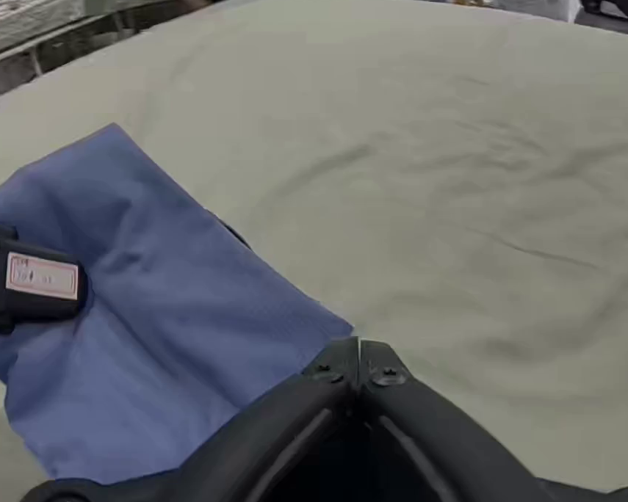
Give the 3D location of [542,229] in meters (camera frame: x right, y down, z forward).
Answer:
(0.180, -0.011, 0.299)

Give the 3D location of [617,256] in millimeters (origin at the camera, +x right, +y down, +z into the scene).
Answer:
(231, 15, 267)

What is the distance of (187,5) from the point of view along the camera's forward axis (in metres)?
1.541

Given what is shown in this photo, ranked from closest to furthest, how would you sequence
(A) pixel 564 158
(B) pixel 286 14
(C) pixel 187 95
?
(A) pixel 564 158
(C) pixel 187 95
(B) pixel 286 14

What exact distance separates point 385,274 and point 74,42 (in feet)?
6.917

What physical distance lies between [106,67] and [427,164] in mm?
671

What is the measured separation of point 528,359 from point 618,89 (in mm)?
496

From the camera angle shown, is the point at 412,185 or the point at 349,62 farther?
the point at 349,62

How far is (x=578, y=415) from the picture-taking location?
7.67 inches

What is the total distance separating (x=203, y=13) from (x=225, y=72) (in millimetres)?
543

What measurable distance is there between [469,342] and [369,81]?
407mm

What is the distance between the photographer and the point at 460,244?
301 mm

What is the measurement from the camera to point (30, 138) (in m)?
0.502

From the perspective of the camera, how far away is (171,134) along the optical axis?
46.5cm

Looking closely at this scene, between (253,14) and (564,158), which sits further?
(253,14)

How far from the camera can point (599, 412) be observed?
0.631 feet

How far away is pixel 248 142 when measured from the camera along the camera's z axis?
0.436m

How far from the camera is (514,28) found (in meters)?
0.698

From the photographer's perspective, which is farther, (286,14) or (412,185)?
(286,14)

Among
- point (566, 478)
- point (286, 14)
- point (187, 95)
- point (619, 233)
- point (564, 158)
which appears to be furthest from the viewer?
point (286, 14)

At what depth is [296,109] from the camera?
1.596 ft

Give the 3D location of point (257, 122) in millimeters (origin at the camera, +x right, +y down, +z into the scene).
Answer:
(-68, -146, 467)

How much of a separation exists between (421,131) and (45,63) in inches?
69.46
